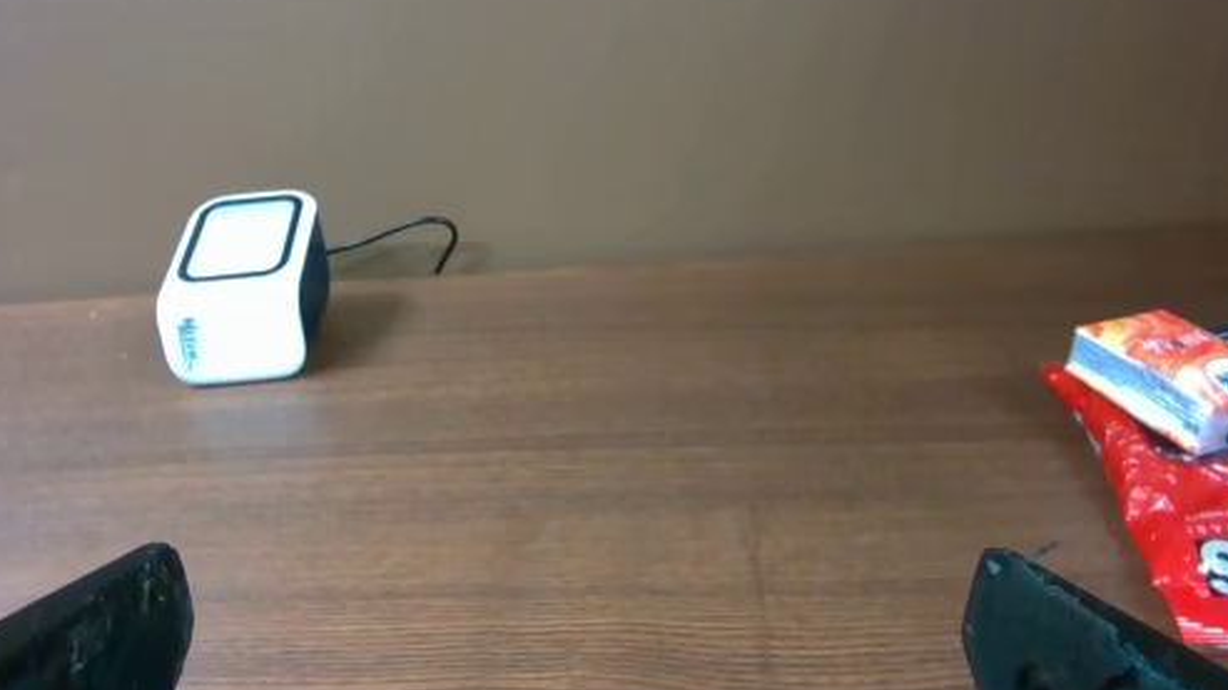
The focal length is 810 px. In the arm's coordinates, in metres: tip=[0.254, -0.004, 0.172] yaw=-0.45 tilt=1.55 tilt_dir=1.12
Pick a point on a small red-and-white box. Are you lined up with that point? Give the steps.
Small red-and-white box: pixel (1184, 384)
Where the gripper would land if it went straight down: below the picture
Gap right in the picture ≈ 0.249 m
Gap up in the picture ≈ 0.223 m
Picture right, in the arm's axes = (cos(yaw), sin(yaw)) = (cos(-0.45), sin(-0.45)) = (0.900, -0.435)
Picture up, in the arm's axes = (-sin(yaw), cos(yaw)) = (0.435, 0.900)
Move = gap right × picture right + gap up × picture up = 0.249 × (0.900, -0.435) + 0.223 × (0.435, 0.900) = (0.321, 0.092) m
New position = tip + move = (0.254, -0.004) + (0.321, 0.092) = (0.575, 0.088) m
Length of the move = √(0.321² + 0.092²) = 0.334 m
Lined up (within 0.02 m)? 0.334 ≥ 0.02, so no
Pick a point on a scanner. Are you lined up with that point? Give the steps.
Scanner: pixel (242, 305)
Where the gripper would land if it went straight down: below the picture
Gap right in the picture ≈ -0.216 m
Gap up in the picture ≈ 0.363 m
Picture right, in the arm's axes = (cos(yaw), sin(yaw)) = (cos(-0.45), sin(-0.45)) = (0.900, -0.435)
Picture up, in the arm's axes = (-sin(yaw), cos(yaw)) = (0.435, 0.900)
Move = gap right × picture right + gap up × picture up = -0.216 × (0.900, -0.435) + 0.363 × (0.435, 0.900) = (-0.036, 0.421) m
New position = tip + move = (0.254, -0.004) + (-0.036, 0.421) = (0.218, 0.417) m
Length of the move = √((-0.036)² + 0.421²) = 0.423 m
Lined up (within 0.02 m)? 0.423 ≥ 0.02, so no
